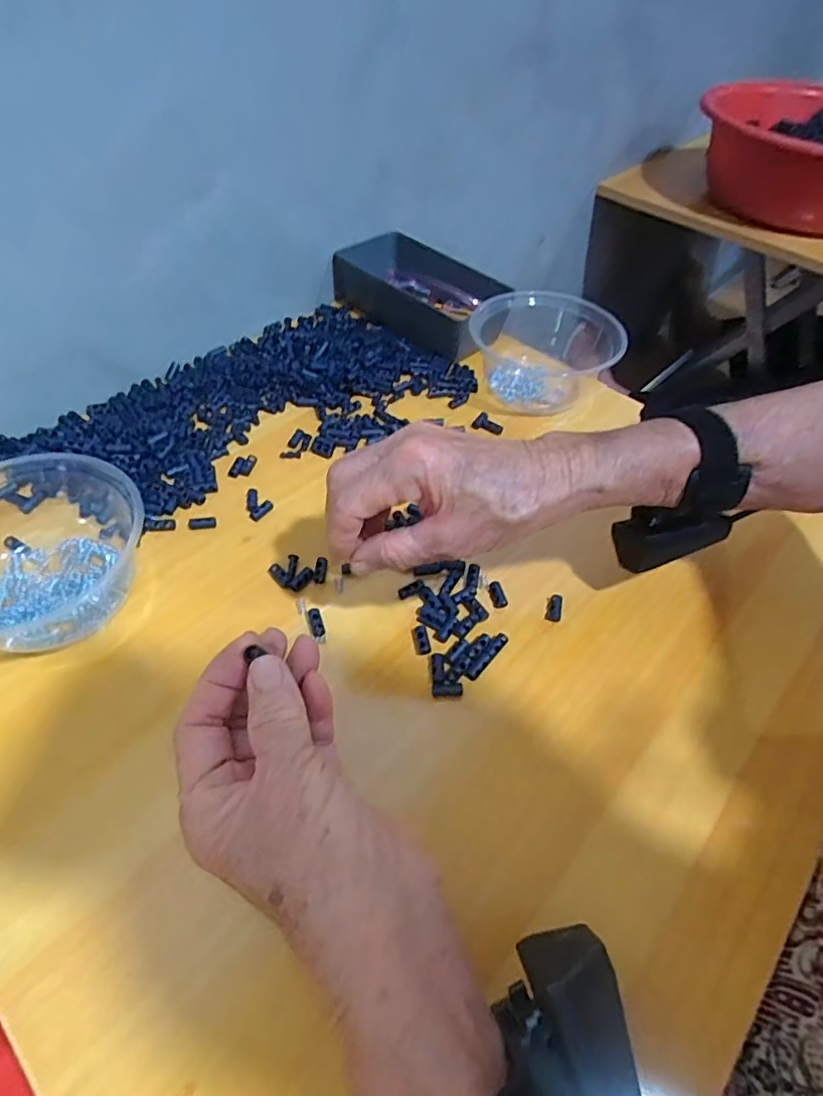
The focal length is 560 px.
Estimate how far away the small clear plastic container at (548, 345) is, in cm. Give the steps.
Endpoints: (471, 338), (628, 338)
True size ≈ 14.9 cm
Apparent size = 628 − 471 = 157 px
Distance = focal length × true size / apparent size = 560 × 14.9 / 157 = 53.1 cm
